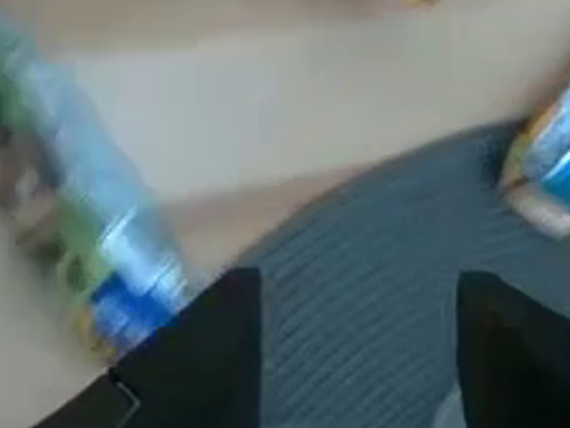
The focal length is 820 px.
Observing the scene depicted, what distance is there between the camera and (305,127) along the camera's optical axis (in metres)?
0.241

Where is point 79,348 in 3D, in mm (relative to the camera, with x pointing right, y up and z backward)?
(-59, -38, -239)

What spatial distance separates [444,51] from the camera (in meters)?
0.248

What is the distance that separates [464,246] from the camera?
0.272 m

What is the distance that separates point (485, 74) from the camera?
0.256 meters

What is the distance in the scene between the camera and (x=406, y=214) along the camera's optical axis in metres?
0.260

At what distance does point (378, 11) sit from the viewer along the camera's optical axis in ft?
0.777

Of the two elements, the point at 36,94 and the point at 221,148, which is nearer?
the point at 36,94

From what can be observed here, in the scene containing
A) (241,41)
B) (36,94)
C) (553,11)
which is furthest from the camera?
(553,11)

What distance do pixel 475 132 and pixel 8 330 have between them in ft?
0.499

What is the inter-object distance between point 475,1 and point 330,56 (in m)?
0.050

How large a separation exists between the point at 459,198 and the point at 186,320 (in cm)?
18.8

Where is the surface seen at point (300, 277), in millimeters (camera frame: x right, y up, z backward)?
(5, -19, -254)

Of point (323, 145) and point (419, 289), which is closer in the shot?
point (323, 145)

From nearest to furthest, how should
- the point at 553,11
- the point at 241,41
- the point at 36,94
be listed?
the point at 36,94, the point at 241,41, the point at 553,11

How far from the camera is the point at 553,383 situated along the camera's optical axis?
0.247 ft

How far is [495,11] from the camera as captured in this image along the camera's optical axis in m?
0.250

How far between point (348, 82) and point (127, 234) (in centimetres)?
7.8

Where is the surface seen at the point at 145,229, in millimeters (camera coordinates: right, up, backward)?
(-37, -4, -222)

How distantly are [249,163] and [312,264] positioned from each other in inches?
1.53

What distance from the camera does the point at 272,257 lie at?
0.249m

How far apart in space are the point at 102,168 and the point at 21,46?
1.43 inches

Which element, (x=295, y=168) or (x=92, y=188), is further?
(x=295, y=168)
